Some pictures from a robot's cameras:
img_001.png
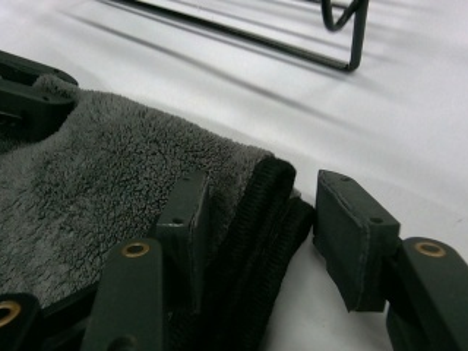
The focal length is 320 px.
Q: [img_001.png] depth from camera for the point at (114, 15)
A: 212 millimetres
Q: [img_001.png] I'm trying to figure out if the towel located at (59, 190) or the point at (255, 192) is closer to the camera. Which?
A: The point at (255, 192)
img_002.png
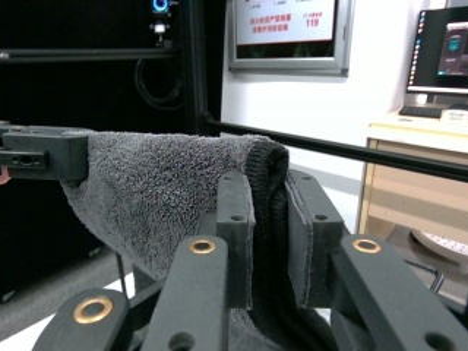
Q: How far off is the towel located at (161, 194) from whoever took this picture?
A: 133 millimetres
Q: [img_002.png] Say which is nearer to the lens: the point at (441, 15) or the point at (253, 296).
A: The point at (253, 296)
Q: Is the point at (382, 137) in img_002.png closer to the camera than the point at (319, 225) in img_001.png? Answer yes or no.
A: No
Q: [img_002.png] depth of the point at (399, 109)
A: 1441 millimetres
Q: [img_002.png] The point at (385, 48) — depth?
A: 1293 millimetres
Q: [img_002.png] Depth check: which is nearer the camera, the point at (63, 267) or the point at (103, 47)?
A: The point at (103, 47)
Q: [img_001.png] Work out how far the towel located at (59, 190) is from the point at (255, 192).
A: 68 millimetres
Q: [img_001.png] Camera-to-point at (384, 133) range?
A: 124 millimetres
